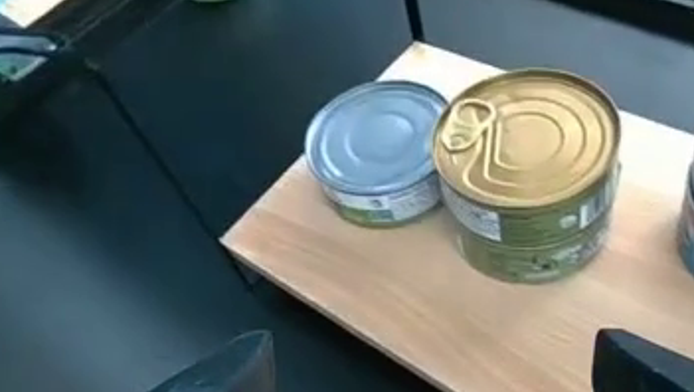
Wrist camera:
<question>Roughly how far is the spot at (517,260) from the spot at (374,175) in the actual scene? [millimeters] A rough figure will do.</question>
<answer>90 mm</answer>
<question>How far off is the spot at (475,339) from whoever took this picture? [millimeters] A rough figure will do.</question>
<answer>308 mm</answer>
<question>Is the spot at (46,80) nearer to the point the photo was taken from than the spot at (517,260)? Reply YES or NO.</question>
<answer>NO</answer>
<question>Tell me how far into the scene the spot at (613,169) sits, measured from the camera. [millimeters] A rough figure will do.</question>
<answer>279 mm</answer>
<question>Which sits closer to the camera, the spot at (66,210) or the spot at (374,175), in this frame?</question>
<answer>the spot at (374,175)</answer>
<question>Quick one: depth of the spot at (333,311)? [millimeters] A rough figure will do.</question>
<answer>339 mm</answer>
